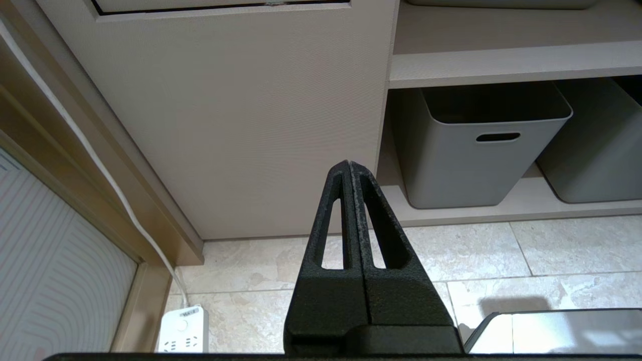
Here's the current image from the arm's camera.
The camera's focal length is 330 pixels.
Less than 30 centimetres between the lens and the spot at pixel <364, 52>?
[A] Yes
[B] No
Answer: [B]
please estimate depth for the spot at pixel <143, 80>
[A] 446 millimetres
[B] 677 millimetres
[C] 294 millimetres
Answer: [A]
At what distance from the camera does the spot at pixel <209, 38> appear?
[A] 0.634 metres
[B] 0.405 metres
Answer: [B]
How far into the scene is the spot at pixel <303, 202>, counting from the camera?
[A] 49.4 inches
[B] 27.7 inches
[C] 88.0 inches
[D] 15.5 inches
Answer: [B]
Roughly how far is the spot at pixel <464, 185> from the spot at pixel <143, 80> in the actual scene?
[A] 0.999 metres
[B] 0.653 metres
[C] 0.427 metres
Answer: [B]
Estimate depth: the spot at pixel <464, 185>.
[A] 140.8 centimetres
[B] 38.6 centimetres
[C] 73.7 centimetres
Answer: [C]
